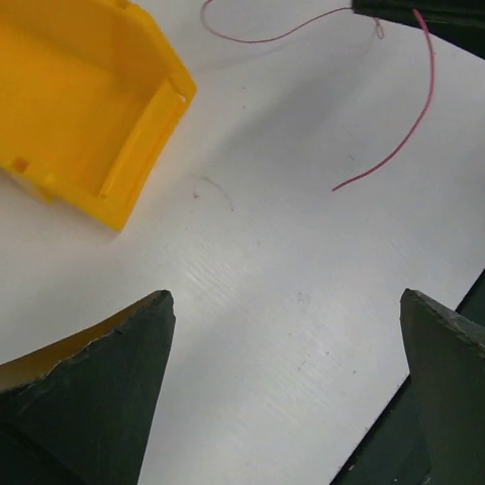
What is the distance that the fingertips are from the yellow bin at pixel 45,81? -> 271 millimetres.
